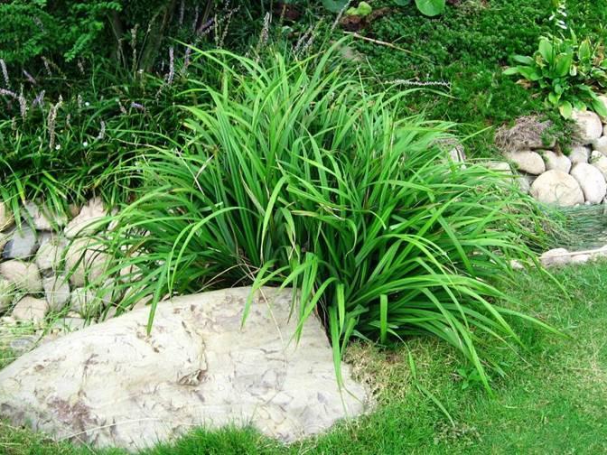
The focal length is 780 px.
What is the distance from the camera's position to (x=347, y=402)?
3.47 meters

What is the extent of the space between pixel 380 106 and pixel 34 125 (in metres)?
2.63

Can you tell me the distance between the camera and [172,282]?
3509 millimetres

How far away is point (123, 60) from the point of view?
234 inches

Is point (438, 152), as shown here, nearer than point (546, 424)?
No

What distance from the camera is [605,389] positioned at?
366 centimetres

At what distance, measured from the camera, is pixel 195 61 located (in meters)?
5.91

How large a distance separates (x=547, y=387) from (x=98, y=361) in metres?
2.05

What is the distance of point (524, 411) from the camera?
11.6 ft

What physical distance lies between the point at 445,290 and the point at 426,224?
37 centimetres

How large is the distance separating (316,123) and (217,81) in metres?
1.70

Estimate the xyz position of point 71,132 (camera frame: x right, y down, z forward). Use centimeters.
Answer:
(-161, -66, 545)

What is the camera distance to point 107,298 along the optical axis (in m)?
4.87

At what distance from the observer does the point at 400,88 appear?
6.09 m

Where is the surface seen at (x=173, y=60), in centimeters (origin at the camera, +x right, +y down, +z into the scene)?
(-97, -126, 588)

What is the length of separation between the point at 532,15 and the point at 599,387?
4337 mm

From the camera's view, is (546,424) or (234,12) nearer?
(546,424)

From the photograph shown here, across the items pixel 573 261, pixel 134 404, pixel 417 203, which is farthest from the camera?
pixel 573 261

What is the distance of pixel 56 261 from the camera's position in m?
5.03

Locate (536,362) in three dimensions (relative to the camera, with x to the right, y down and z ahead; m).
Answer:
(1.12, 0.65, 3.79)

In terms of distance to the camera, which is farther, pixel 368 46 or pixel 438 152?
pixel 368 46

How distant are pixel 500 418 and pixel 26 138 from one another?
3652 millimetres

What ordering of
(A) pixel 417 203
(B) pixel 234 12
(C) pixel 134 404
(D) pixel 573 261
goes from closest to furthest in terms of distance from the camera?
(C) pixel 134 404 < (A) pixel 417 203 < (D) pixel 573 261 < (B) pixel 234 12
